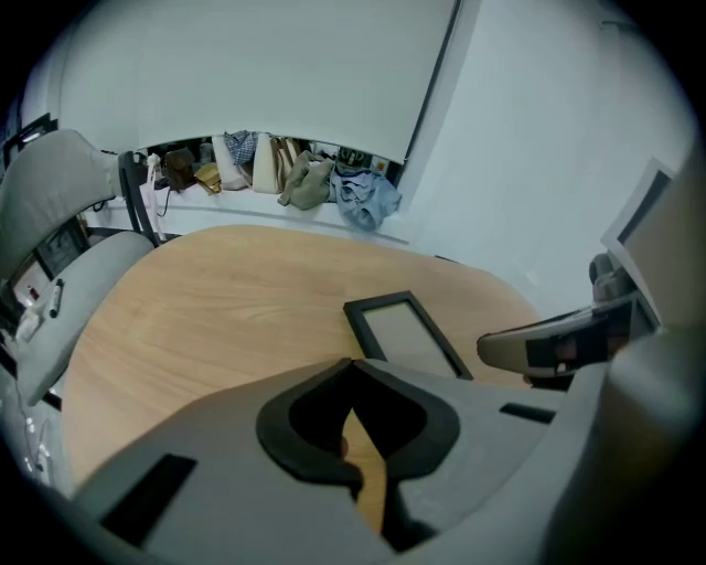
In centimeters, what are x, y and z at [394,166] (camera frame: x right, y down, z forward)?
(25.1, -67.6, 86.9)

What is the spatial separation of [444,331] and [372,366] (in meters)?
0.18

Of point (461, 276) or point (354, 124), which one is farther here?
point (354, 124)

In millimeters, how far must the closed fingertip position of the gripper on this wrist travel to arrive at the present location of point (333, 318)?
95

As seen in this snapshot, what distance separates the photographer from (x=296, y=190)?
569 mm

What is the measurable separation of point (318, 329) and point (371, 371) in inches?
4.20

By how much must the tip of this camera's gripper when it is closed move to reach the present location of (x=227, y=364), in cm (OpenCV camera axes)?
(-12.7, 2.9, 1.6)

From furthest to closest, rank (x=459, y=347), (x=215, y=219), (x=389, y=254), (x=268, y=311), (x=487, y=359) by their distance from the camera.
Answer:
(x=215, y=219) → (x=389, y=254) → (x=459, y=347) → (x=268, y=311) → (x=487, y=359)

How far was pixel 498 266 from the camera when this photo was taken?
0.92 m

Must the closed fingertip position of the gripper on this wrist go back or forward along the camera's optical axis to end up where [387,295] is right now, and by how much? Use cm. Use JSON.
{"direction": "forward", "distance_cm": 12.2}

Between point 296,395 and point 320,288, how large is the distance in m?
0.17

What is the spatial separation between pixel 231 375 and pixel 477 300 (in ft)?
1.40

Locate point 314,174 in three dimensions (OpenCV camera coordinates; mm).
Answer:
(-141, -391, 559)

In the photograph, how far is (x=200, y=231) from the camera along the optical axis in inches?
10.03

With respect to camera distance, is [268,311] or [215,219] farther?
[215,219]

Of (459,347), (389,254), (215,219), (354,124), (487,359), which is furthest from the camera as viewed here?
(215,219)

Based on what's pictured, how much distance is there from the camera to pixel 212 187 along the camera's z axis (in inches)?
22.65

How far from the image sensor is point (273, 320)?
0.18m

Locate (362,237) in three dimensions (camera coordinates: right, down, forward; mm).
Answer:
(48, -201, 799)

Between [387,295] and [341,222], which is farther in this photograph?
[341,222]

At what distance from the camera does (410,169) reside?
0.71m

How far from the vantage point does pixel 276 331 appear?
167mm

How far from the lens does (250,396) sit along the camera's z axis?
0.190 feet

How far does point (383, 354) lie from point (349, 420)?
74mm

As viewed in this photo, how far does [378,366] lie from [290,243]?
0.868 ft

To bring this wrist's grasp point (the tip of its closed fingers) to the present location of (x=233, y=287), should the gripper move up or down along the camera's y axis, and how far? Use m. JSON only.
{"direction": "up", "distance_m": 0.042}

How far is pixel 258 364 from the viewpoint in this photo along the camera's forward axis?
137 millimetres
